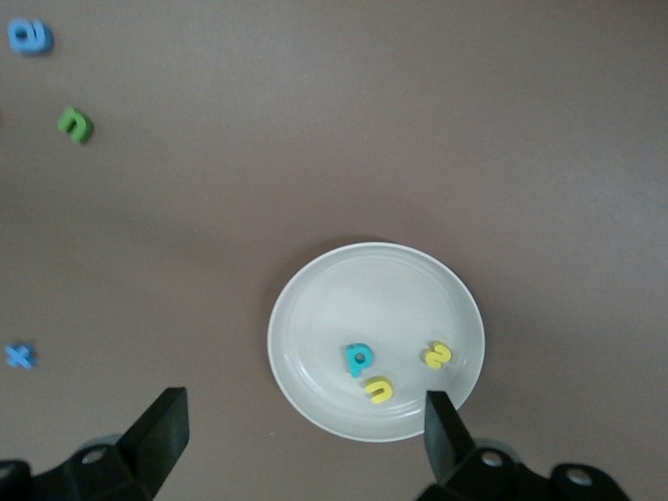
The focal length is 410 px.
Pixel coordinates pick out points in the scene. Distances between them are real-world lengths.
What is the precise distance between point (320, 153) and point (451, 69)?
0.132 meters

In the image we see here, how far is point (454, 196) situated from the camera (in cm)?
36.2

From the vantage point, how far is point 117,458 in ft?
0.355

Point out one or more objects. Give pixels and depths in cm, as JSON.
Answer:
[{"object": "smooth round beige plate", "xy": [313, 303], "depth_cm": 38.4}]

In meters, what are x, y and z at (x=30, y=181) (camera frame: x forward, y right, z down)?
(0.387, -0.296, -0.069)

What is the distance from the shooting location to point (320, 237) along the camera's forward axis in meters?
0.379

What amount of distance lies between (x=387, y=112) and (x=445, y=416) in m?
0.284

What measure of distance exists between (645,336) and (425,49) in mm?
334

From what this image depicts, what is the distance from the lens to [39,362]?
432 millimetres

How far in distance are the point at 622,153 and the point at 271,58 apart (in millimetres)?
314

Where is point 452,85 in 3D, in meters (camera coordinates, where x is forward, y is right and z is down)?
(0.342, 0.099, -0.142)

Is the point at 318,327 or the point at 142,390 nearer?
the point at 318,327

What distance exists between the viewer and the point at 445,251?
14.71 inches

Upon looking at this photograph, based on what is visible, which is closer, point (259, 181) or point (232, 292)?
point (259, 181)

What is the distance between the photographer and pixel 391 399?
402mm

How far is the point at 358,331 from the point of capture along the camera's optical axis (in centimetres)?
39.0

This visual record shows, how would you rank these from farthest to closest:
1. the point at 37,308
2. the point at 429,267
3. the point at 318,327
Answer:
the point at 37,308 > the point at 318,327 > the point at 429,267

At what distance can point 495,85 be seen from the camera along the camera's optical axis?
340 mm
